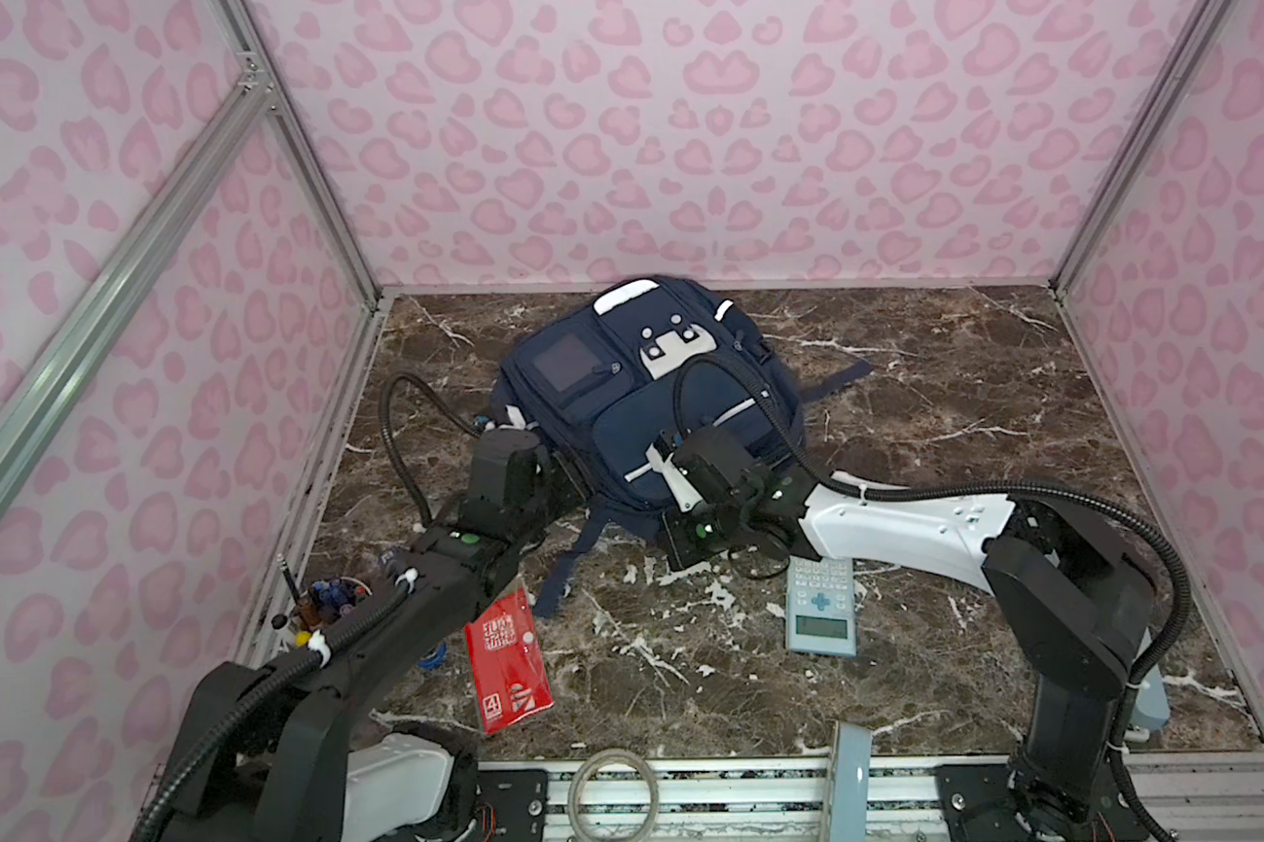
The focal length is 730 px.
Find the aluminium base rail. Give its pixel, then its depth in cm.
(706, 806), 76.1 cm
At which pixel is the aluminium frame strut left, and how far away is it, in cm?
(64, 354), 63.9 cm
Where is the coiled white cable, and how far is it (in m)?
(572, 792), 0.739 m
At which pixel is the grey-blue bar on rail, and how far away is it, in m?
(853, 743), 0.756 m
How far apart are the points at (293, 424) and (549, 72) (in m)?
0.624
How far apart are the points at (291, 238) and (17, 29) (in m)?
0.444
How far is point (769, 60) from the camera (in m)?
0.971
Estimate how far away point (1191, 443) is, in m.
0.986
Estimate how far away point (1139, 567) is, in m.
0.507
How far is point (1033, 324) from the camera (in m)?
1.177
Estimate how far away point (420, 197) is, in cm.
112.9
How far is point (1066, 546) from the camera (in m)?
0.534
